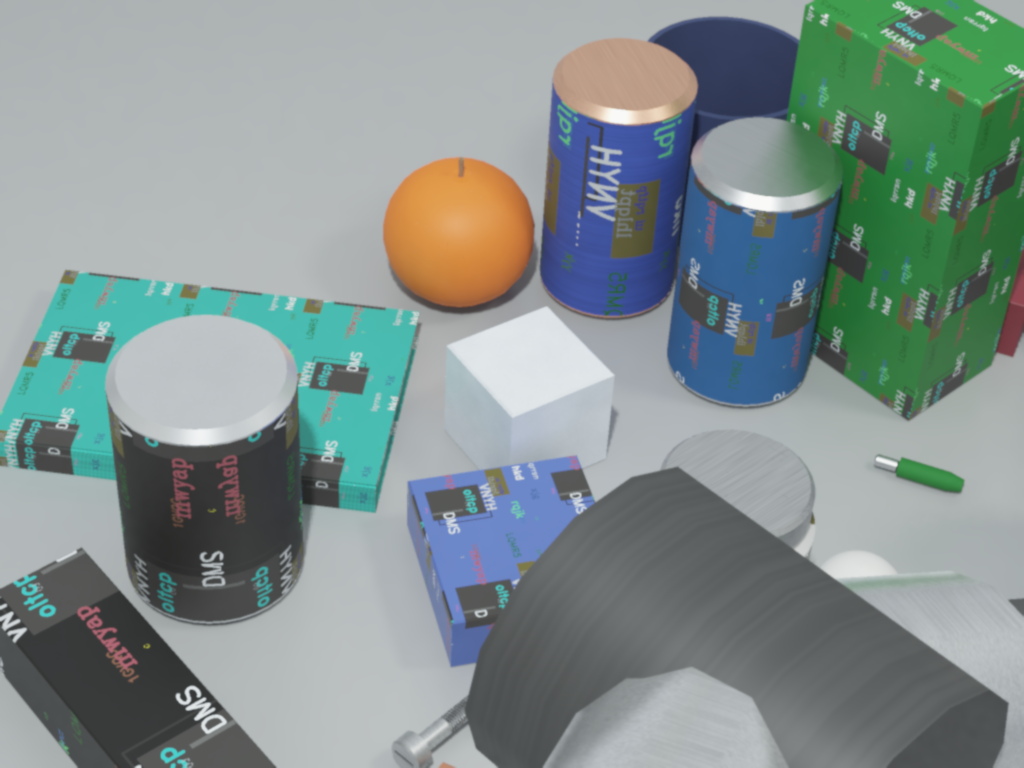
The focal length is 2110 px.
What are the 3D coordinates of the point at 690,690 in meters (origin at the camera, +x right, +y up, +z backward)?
(0.035, -0.061, -0.416)

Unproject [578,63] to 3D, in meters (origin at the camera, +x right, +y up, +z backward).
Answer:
(0.030, 0.146, -0.961)

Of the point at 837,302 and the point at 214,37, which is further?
the point at 214,37

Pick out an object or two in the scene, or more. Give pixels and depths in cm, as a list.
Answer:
- block (527, 394): 89.8 cm
- bolt (425, 741): 81.3 cm

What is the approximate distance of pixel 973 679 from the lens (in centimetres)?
42.7

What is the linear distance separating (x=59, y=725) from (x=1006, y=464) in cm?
43.5

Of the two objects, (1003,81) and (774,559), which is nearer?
(774,559)

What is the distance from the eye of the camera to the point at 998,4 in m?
1.241

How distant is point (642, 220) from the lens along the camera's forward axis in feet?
3.197

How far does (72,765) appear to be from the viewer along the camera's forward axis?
0.811 meters

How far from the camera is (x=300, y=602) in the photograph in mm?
876

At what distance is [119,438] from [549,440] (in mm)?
196

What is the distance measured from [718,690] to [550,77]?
783 millimetres

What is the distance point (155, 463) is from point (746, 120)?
0.310 m

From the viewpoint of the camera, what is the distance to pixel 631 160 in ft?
3.113

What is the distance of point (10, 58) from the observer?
45.52 inches

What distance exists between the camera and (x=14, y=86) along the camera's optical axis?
3.730 feet

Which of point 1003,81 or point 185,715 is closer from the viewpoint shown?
point 185,715
